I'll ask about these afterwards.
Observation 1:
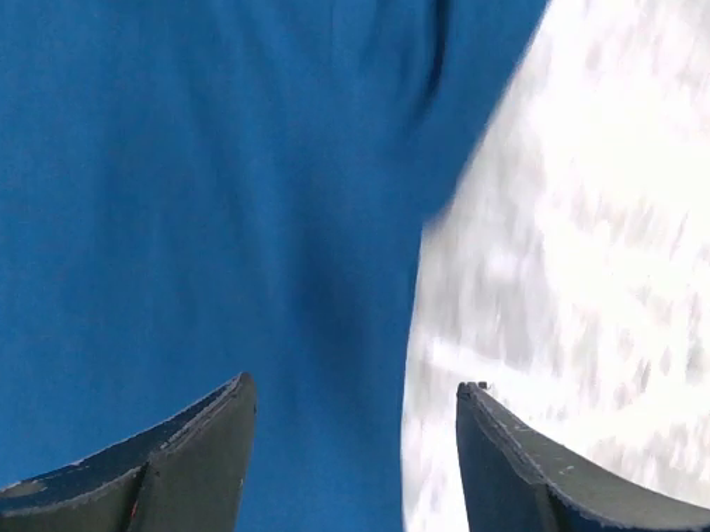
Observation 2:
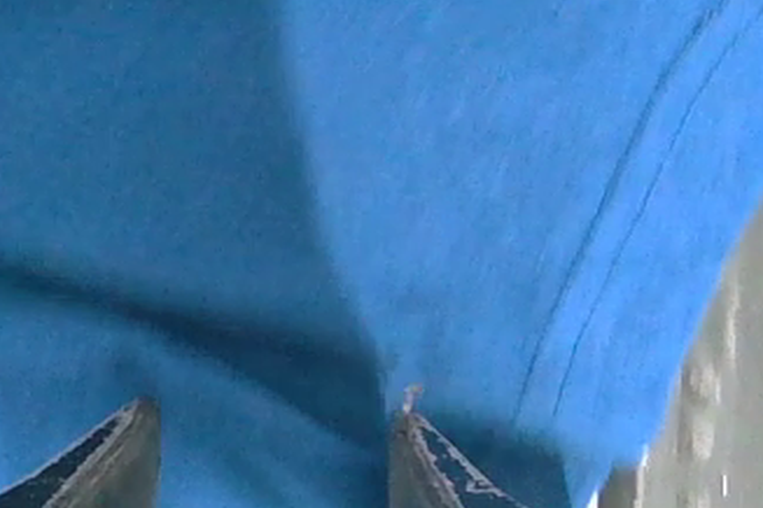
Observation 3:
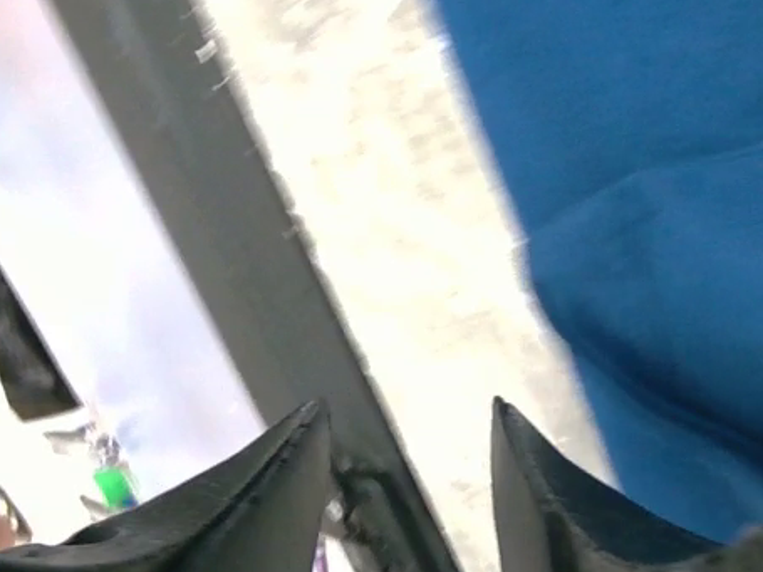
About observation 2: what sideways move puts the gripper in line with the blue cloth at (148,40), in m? left 0.018
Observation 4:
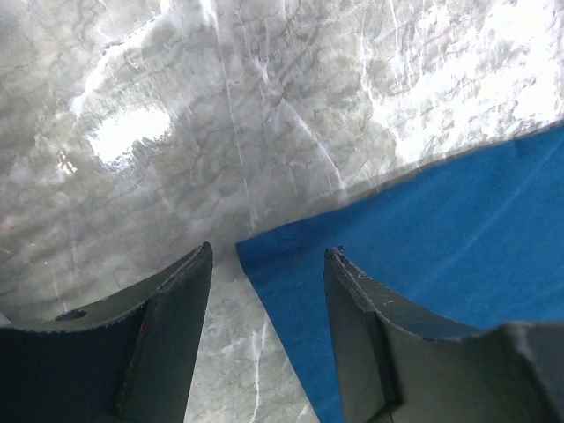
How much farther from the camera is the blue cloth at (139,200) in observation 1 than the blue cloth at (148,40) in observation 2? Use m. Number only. 0.124
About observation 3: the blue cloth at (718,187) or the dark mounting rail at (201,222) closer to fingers blue cloth
